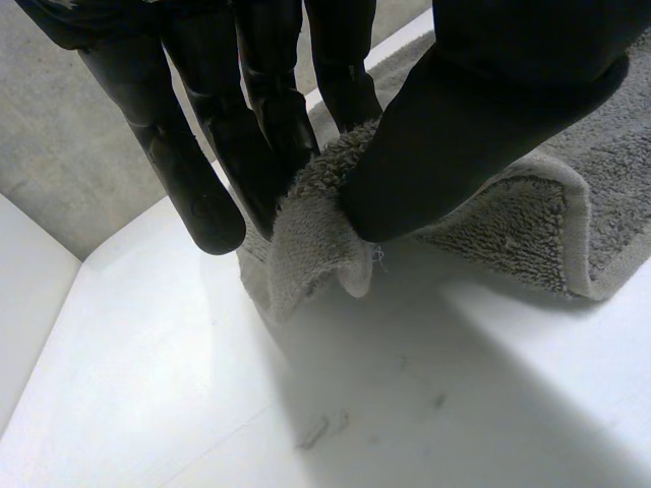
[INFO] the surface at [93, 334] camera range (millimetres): 382
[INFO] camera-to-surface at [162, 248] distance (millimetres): 465
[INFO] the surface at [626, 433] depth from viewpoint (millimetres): 111
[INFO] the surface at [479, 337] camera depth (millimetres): 159
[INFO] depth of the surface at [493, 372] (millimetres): 144
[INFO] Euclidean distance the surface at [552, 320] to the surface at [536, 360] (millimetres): 18
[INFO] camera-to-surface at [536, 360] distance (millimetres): 139
